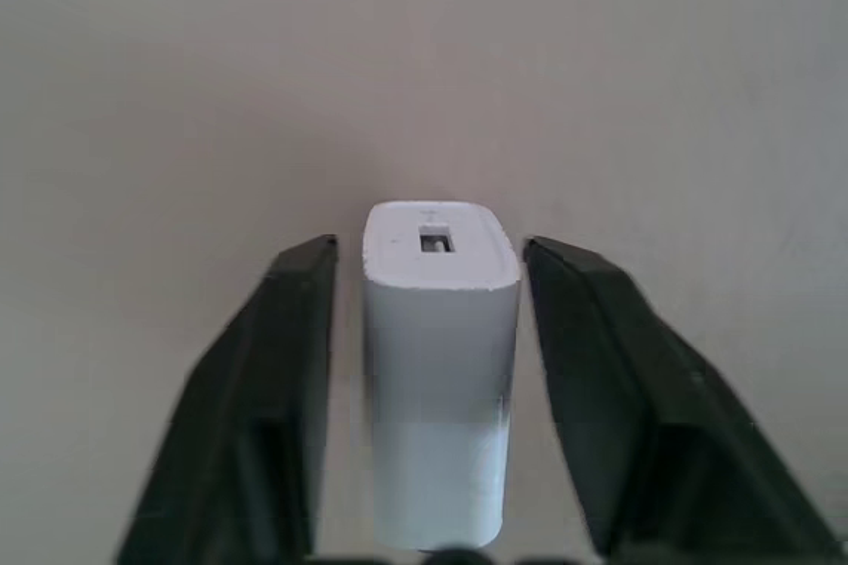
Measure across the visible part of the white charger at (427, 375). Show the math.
Actual span: about 2.3 cm
Endpoints: (365, 375), (512, 375)
Apparent span = 512 - 365 = 147 px
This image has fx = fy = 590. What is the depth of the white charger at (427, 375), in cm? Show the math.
Depth = focal length * actual span / apparent span = 590 * 2.3 / 147 = 9.2 cm
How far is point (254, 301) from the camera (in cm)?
8.4
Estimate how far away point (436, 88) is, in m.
0.11
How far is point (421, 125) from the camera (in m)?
0.11
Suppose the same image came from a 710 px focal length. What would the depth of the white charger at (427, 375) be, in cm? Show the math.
Depth = focal length * actual span / apparent span = 710 * 2.3 / 147 = 11.1 cm
